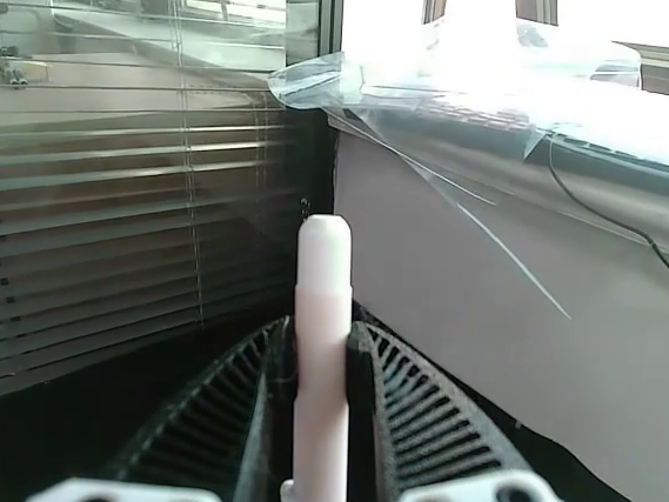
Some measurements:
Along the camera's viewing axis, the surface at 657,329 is 15.4 inches out.
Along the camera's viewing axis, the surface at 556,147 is 16.2 inches out.
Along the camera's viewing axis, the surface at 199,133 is 23.7 inches out.
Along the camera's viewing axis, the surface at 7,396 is 21.9 inches out.
